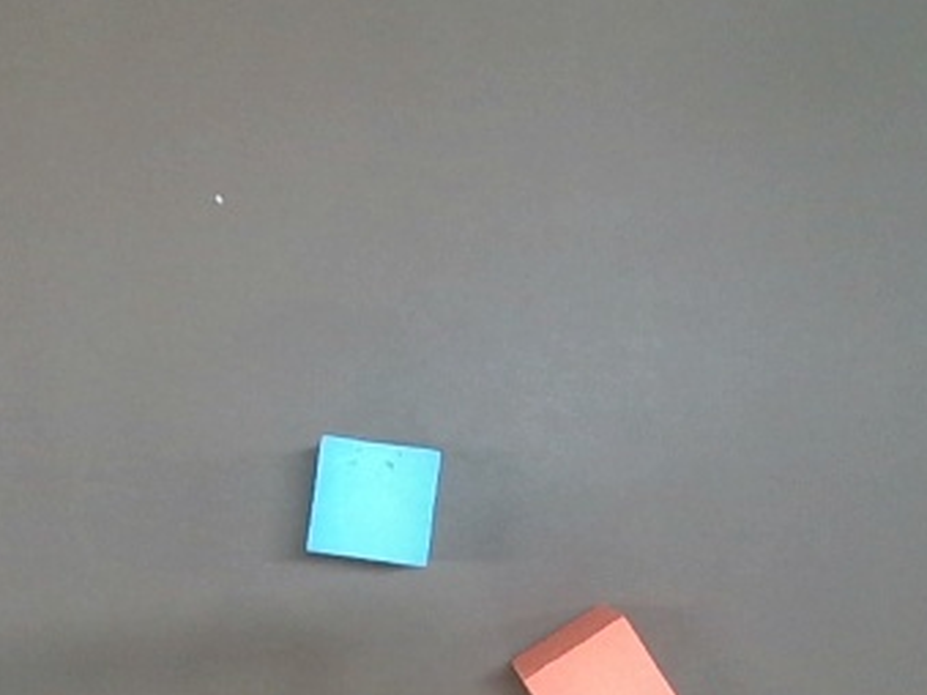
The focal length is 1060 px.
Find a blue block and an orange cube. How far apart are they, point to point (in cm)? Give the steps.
Blue block: at (373, 502), depth ≈ 53.2 cm
Orange cube: at (592, 677), depth ≈ 53.7 cm
Gap across the image ≈ 14.2 cm
Depth gap = 53.7 - 53.2 = 0.5 cm
Total distance = √(gap across the image² + depth gap²) = √(14.2² + 0.5²) = 14.2 cm
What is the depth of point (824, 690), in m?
0.586
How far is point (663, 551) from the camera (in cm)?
58.8
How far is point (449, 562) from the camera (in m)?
0.590
